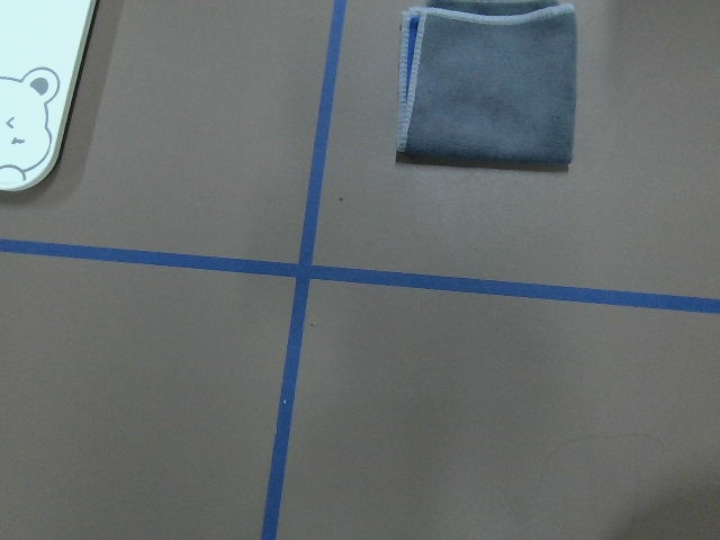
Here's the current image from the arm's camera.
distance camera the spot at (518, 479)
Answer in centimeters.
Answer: 33.9
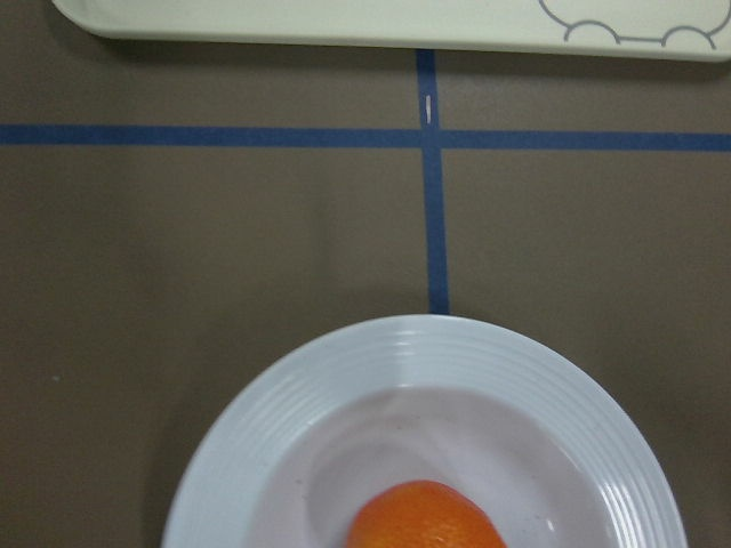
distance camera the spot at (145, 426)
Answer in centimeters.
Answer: 24.5
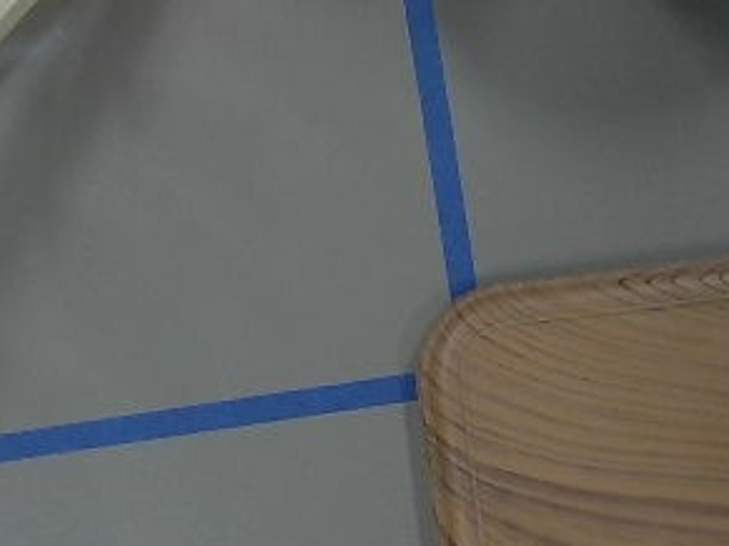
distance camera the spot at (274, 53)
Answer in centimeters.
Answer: 42.4
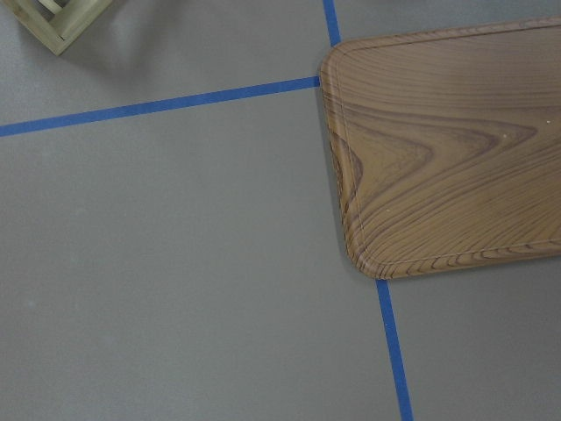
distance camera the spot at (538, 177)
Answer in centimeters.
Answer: 35.8
